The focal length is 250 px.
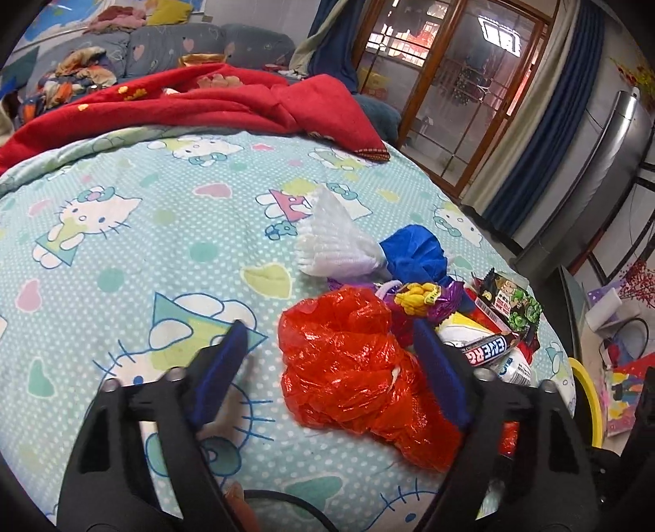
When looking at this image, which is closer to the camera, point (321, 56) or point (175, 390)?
point (175, 390)

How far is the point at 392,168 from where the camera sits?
1.309 feet

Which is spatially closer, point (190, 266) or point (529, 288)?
point (190, 266)

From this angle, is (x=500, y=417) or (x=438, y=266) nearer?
(x=500, y=417)

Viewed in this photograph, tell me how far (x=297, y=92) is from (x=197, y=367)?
43.5 cm

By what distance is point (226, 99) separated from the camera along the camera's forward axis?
0.316 m

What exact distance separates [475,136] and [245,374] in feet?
8.021

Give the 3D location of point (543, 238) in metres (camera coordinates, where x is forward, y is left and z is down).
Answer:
(1.294, -1.528, -0.156)

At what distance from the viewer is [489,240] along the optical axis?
1.715m

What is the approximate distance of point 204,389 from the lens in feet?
0.219

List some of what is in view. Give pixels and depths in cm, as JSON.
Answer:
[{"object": "red bag", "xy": [352, 368], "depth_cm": 10.1}, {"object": "red blanket", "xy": [197, 102], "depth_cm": 27.9}]

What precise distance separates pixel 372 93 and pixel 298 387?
109.26 inches

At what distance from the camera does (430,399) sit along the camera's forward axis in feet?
0.318

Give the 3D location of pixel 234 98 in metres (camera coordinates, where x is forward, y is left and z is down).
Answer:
(0.318, 0.147, -0.256)

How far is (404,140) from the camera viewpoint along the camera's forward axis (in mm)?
2198

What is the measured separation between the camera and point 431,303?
0.120 meters

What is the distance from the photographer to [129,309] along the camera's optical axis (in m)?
0.118

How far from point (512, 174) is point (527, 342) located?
1875 mm
